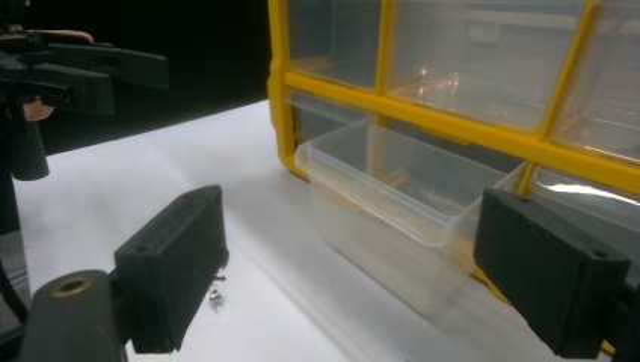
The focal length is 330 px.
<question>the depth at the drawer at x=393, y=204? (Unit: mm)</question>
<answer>174 mm.</answer>
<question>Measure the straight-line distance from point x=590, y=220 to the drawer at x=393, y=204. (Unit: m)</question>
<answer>0.111 m.</answer>
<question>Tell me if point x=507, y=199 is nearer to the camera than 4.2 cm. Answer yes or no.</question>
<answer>No.</answer>
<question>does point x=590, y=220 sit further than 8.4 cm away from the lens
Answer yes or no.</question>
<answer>Yes.</answer>
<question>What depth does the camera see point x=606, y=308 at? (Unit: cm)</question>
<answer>6.3 cm.</answer>
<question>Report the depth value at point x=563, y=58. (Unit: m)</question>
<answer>0.173 m.</answer>
